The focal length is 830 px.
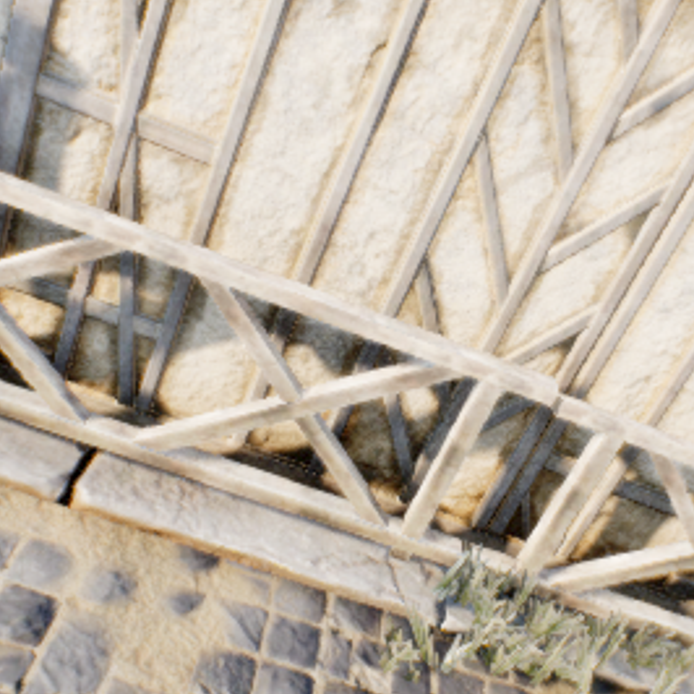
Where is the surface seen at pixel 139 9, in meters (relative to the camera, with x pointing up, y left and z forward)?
(1.29, 0.77, 3.24)

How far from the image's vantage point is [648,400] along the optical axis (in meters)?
3.87

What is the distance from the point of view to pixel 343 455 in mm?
3818

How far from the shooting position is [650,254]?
351 centimetres

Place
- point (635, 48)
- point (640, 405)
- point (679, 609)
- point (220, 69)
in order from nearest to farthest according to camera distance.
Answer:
point (635, 48), point (220, 69), point (640, 405), point (679, 609)

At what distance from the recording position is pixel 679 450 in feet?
11.8

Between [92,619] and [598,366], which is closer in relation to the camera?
[92,619]

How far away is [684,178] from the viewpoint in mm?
3311

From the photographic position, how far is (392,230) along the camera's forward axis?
3591 millimetres

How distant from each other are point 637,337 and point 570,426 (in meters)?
0.56

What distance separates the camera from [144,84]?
337cm

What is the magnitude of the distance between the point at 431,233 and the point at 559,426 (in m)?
1.16

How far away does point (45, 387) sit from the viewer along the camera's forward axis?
12.3ft

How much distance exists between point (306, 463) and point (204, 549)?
2.34 feet

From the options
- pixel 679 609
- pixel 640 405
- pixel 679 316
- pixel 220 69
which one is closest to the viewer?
pixel 220 69

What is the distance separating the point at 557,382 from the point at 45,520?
89.8 inches

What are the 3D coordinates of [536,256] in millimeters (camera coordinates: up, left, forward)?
(394, -834, 3542)

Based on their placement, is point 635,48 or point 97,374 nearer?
point 635,48

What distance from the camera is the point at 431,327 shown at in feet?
12.3

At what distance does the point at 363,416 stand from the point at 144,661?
144 centimetres

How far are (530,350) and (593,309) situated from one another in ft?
1.13

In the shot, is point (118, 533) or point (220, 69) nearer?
point (220, 69)

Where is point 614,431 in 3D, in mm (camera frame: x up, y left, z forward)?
(-368, -1184, 3566)
